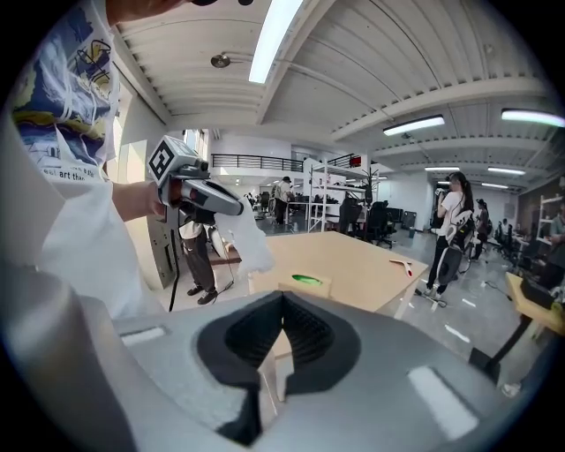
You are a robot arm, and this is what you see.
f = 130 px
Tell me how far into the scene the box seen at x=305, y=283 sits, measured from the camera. The camera is 0.399 m from the box seen at x=305, y=283.
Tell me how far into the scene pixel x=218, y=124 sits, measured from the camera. The camera is 2.091 m from pixel x=218, y=124.
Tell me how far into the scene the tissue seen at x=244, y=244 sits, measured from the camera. The camera is 0.232 m from the tissue seen at x=244, y=244.
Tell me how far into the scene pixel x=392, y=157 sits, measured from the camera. The camera is 3.569 m from pixel x=392, y=157.
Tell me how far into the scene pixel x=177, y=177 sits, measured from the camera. The camera is 0.175 m from pixel x=177, y=177.
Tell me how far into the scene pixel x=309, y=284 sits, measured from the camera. The camera is 0.394 m from pixel x=309, y=284.
